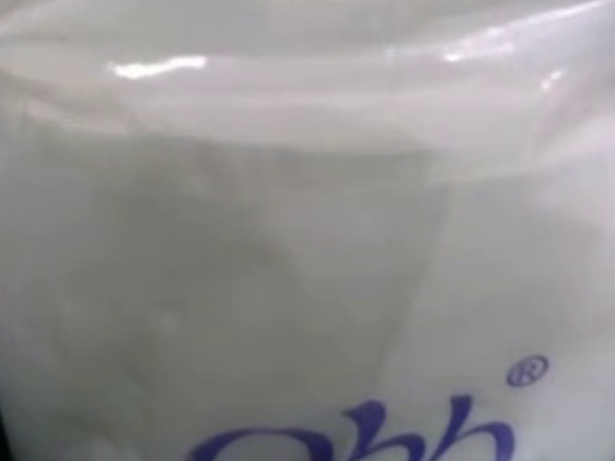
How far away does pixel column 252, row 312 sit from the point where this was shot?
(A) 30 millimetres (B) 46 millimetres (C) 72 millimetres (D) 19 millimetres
(C) 72 millimetres

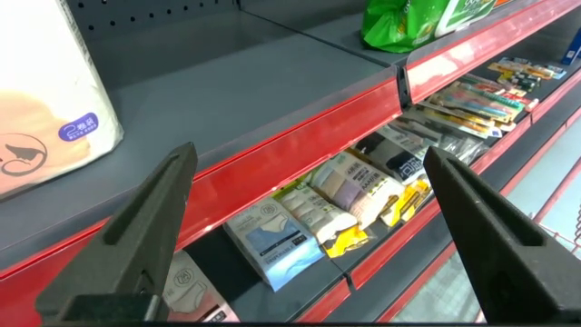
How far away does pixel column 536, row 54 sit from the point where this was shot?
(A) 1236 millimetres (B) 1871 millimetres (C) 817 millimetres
(A) 1236 millimetres

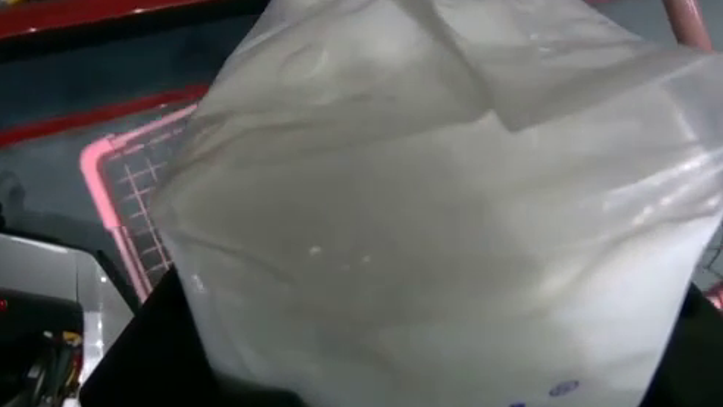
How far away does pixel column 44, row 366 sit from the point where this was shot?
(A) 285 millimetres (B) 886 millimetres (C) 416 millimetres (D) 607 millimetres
(B) 886 millimetres

